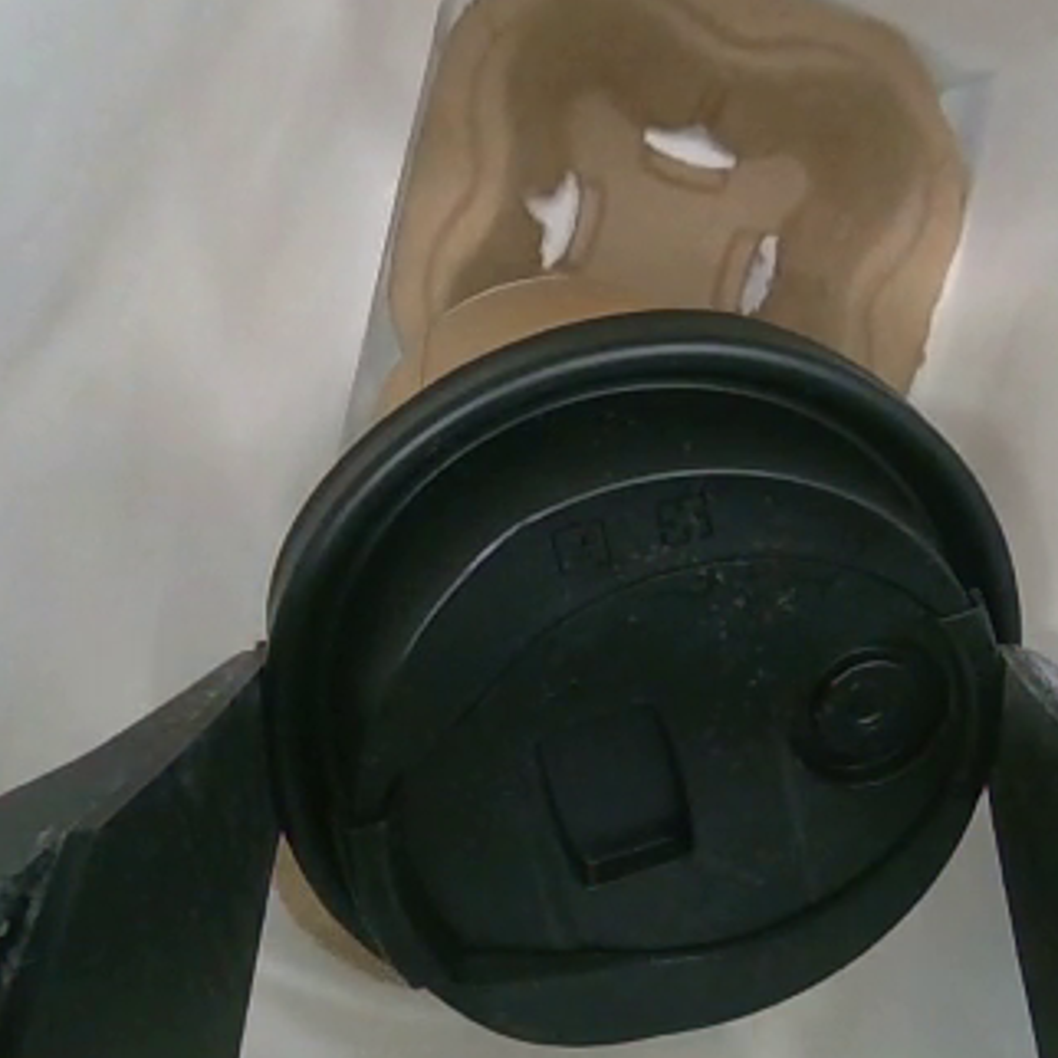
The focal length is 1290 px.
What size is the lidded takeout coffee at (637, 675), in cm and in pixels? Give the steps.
Physical size ≈ 8.2 cm
Opposite edges: (272, 766), (1011, 582)
Size in the image = √((1011 − 272)² + (766 − 582)²) = 762 px
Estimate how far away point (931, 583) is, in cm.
12.9
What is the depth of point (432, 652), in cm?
12.0
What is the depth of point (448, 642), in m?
0.12
